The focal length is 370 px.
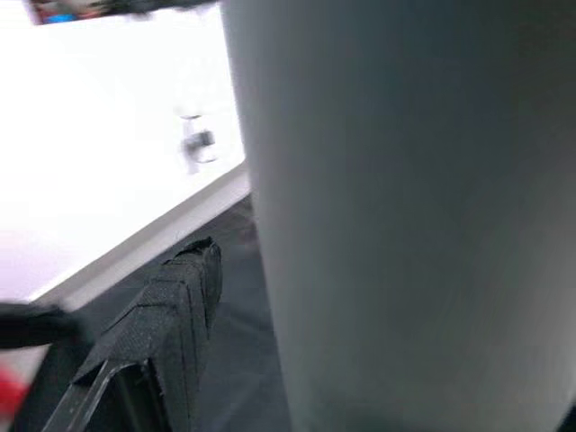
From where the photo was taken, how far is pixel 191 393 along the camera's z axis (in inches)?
2.80

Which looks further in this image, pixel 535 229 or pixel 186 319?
pixel 186 319

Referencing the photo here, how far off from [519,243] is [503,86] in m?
0.021

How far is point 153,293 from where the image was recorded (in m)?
0.076

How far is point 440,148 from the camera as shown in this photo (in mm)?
42

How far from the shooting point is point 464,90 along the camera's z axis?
1.54 inches

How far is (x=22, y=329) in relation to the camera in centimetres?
19.5

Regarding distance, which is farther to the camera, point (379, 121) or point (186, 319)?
point (186, 319)

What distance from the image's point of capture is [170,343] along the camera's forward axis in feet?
0.219

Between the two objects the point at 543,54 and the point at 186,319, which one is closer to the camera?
the point at 543,54

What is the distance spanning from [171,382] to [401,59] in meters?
0.063

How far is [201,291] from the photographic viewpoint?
8.5cm

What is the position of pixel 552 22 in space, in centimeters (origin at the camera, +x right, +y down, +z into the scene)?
(2.7, -1.9, 3.7)

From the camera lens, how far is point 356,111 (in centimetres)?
4.1

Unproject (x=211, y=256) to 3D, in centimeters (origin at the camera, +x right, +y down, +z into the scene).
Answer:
(-2.1, 1.2, 9.9)

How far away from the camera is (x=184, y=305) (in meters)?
0.074

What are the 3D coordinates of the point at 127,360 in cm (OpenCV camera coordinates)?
(-2.7, 2.5, 6.1)

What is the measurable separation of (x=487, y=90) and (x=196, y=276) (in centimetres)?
6.8

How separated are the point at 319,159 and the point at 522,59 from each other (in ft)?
0.080

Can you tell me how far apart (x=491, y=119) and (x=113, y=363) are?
0.066 m
